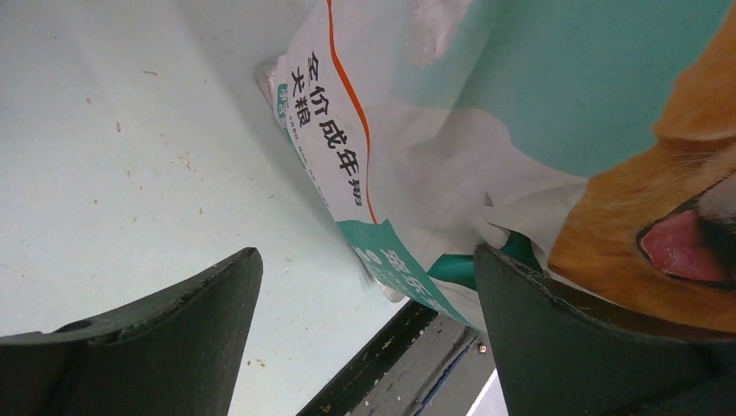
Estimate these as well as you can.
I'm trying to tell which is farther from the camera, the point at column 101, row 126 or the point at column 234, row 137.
the point at column 234, row 137
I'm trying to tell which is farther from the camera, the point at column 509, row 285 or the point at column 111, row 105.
the point at column 111, row 105
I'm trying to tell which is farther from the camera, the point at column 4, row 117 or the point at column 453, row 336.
the point at column 453, row 336
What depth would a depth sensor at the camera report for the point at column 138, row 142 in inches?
8.2 inches
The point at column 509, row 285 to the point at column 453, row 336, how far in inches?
11.7 inches
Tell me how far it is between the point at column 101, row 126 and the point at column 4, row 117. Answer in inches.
1.4 inches
